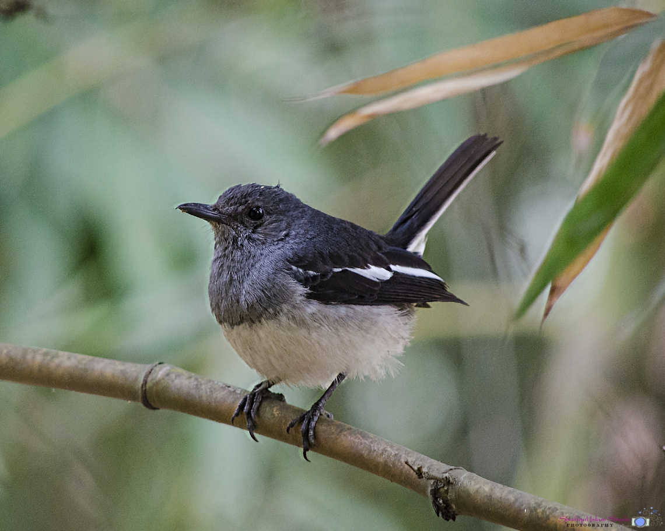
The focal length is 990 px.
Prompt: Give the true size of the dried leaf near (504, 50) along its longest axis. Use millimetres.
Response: 140

